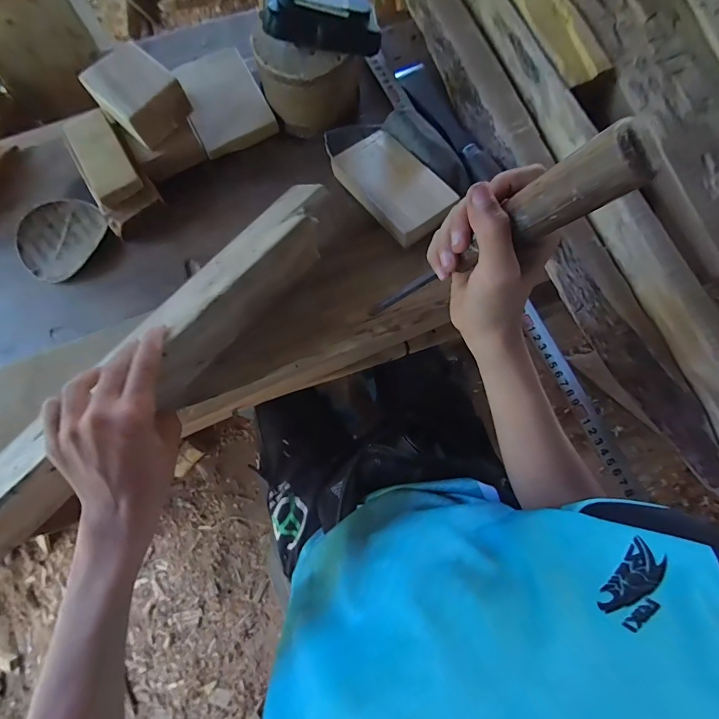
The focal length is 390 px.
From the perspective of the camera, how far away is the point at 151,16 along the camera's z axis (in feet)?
5.872

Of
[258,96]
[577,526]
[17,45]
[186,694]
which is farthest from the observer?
[186,694]

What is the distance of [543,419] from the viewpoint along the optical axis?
0.289 m

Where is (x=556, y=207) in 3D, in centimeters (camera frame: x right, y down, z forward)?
(9.7, -7.5, 19.1)

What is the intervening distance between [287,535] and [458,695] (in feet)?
1.126

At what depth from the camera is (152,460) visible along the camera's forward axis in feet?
0.881

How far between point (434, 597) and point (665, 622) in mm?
120

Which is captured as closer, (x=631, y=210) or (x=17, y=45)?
(x=631, y=210)

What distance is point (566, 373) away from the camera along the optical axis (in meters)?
0.371

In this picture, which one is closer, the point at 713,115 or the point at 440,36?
the point at 713,115

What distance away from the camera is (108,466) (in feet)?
0.825

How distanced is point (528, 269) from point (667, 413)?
0.231 metres

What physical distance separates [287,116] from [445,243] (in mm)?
282

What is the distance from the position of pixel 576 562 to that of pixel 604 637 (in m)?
0.049

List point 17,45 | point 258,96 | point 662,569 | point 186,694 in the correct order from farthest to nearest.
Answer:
point 186,694
point 17,45
point 258,96
point 662,569

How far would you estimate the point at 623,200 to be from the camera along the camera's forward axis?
363 millimetres

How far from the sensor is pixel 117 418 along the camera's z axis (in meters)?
0.246

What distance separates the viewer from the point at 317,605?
318mm

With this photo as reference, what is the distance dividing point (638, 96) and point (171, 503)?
49.29 inches

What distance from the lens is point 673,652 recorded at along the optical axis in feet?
0.525

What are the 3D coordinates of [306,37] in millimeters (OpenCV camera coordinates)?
(-49, -297, 360)

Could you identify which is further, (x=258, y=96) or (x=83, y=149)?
(x=258, y=96)

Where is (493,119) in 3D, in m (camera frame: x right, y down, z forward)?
(0.142, -0.254, 0.413)
